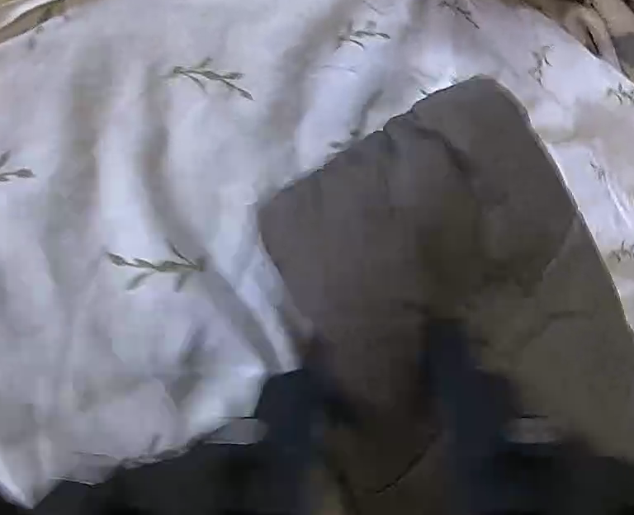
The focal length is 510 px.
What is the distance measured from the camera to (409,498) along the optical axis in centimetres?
12.0

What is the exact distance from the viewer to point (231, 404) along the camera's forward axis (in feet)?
0.387

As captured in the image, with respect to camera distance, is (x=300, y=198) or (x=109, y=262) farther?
(x=300, y=198)

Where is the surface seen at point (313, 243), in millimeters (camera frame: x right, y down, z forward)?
(-1, -4, 132)

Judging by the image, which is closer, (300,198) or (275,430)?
(275,430)

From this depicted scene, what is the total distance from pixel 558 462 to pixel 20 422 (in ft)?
0.331

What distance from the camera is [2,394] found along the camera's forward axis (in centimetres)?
8.8

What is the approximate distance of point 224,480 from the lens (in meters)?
0.074

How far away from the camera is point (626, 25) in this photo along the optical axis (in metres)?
0.240

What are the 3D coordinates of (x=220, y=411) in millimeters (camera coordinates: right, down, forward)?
(-23, 37, 116)

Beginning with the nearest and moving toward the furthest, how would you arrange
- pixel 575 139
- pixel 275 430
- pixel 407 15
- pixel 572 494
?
pixel 572 494, pixel 275 430, pixel 407 15, pixel 575 139

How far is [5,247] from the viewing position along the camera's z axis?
0.316ft

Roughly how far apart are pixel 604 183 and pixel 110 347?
239 millimetres

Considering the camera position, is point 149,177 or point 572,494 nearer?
point 572,494

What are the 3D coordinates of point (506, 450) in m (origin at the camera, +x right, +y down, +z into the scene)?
(0.030, 0.033, 0.076)

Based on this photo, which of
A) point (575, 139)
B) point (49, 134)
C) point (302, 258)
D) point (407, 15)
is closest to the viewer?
point (49, 134)

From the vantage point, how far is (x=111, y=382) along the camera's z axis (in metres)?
0.103

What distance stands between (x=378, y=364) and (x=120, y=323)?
62 mm

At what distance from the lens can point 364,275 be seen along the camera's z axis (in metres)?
0.127

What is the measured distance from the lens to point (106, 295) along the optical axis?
0.355ft

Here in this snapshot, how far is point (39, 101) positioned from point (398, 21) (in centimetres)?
14.5

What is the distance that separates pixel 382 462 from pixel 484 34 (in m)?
0.196

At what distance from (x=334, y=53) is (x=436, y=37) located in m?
0.061
